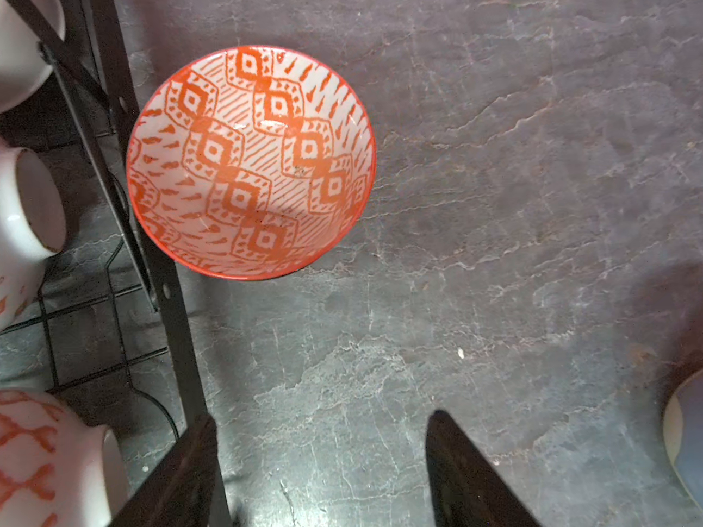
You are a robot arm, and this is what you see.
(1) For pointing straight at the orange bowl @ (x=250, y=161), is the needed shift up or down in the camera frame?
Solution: up
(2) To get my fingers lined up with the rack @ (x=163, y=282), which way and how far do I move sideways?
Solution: 2.8 inches left
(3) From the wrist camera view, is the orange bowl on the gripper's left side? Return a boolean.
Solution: true
